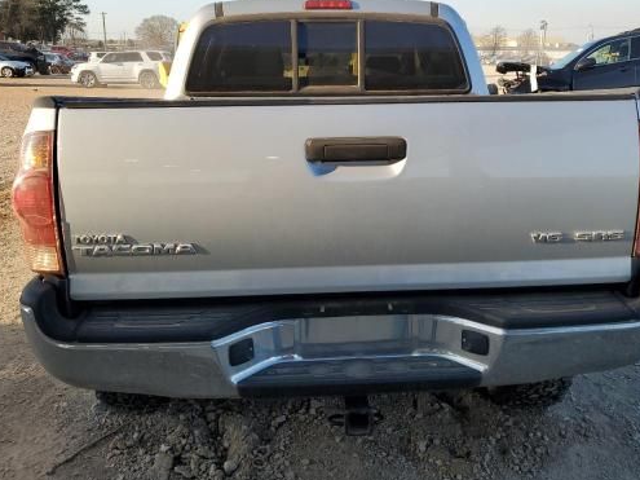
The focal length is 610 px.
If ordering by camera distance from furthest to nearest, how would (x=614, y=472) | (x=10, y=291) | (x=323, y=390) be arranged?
(x=10, y=291) > (x=614, y=472) > (x=323, y=390)

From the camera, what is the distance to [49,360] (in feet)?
7.02

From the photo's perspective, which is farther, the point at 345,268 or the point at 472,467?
the point at 472,467

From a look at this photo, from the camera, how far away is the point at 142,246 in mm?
2117

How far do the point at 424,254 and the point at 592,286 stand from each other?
683 millimetres

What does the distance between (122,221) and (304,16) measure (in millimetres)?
2236

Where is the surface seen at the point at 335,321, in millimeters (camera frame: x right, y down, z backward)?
(57, 296, -2230)

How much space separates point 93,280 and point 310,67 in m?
2.22

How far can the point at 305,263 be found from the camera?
2.18 metres

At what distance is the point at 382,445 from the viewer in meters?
2.84

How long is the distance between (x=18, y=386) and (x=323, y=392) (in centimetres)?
203

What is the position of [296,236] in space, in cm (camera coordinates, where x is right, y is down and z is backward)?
(-8, -1, -213)

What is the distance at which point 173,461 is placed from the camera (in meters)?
2.73

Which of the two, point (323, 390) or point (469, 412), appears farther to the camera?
point (469, 412)

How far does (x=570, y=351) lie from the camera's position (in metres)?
2.16

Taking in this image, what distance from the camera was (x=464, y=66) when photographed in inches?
152

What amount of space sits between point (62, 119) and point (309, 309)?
3.49ft

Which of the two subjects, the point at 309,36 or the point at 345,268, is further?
the point at 309,36

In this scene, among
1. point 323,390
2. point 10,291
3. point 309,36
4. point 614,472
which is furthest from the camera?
point 10,291

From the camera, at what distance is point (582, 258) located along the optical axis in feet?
7.29

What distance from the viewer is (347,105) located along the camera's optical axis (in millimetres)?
2087

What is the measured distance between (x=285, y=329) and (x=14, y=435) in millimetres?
1606

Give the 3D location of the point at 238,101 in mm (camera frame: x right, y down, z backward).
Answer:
(-277, -472, -2070)
